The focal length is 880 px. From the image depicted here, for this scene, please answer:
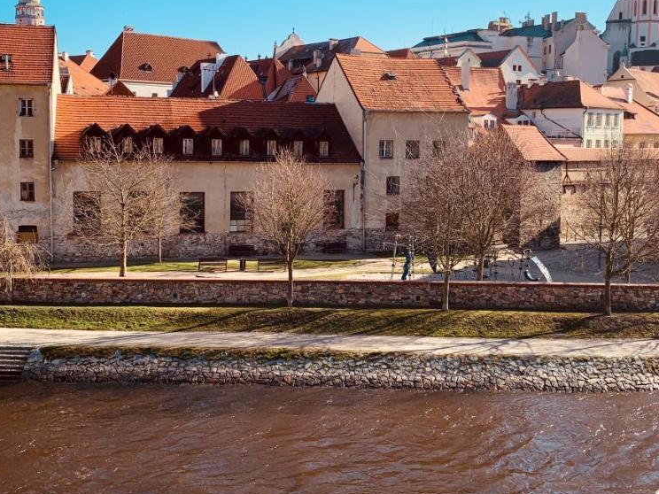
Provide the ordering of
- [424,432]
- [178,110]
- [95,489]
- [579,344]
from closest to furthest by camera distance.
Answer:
[95,489] → [424,432] → [579,344] → [178,110]

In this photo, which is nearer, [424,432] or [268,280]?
[424,432]

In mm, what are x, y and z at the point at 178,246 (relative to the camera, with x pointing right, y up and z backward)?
(-7407, 30, -43274)

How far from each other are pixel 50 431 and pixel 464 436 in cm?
1158

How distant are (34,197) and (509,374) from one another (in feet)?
81.0

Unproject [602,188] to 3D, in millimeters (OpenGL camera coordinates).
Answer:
(11081, 2392, -35577)

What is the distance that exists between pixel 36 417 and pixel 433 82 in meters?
30.1

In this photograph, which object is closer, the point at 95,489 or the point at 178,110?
the point at 95,489

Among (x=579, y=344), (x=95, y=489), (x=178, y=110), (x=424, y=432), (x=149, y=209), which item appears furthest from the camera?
(x=178, y=110)

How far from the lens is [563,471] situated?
73.6 feet

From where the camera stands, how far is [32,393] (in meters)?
28.0

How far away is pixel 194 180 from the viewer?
43989 mm

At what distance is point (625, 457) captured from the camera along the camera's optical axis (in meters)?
23.3

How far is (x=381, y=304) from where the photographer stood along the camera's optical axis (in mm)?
34161

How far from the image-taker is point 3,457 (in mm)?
22925

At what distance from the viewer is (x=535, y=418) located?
2608 cm

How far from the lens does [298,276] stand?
38.0 metres

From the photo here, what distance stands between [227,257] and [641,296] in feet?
62.9

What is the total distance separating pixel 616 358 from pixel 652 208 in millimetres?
8813

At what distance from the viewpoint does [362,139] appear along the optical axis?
151 ft

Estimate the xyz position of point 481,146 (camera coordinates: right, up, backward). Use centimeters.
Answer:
(756, 500, -4362)

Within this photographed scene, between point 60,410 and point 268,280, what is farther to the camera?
point 268,280

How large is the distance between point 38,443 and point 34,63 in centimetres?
2426
